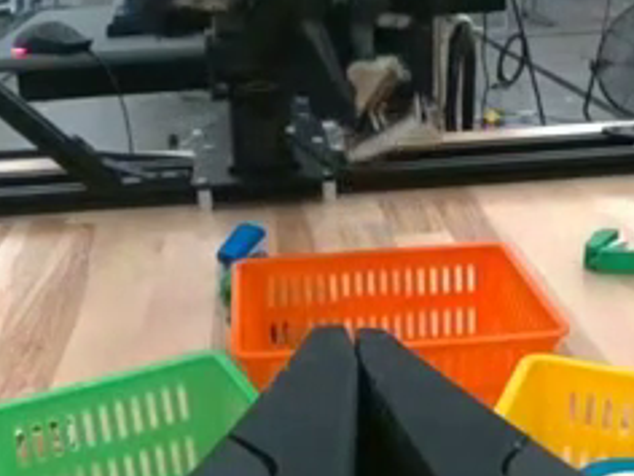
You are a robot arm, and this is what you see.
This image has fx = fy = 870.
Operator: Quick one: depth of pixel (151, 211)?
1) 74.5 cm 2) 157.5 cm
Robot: 1
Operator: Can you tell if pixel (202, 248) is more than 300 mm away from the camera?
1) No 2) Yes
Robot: 2
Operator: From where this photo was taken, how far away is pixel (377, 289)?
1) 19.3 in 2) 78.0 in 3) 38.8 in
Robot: 1
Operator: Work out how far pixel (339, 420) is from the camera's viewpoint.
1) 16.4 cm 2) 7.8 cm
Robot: 2
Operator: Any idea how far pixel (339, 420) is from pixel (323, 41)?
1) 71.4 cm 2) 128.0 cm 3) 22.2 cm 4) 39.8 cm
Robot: 4
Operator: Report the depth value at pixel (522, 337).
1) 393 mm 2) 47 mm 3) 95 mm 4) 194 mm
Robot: 1
